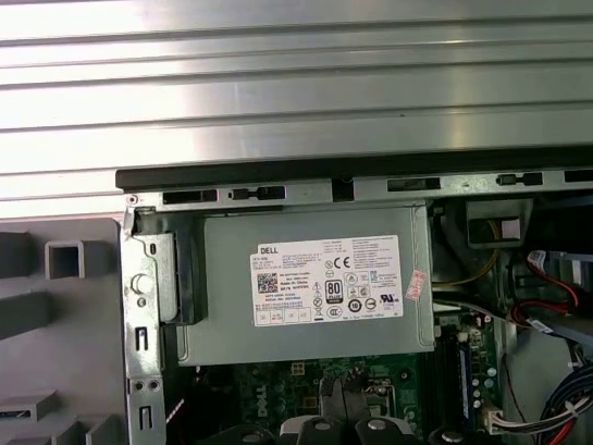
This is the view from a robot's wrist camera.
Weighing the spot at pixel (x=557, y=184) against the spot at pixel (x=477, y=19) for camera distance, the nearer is the spot at pixel (x=557, y=184).
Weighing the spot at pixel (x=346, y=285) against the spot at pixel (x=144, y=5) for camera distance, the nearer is the spot at pixel (x=346, y=285).
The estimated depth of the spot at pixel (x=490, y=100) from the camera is 0.386 m.
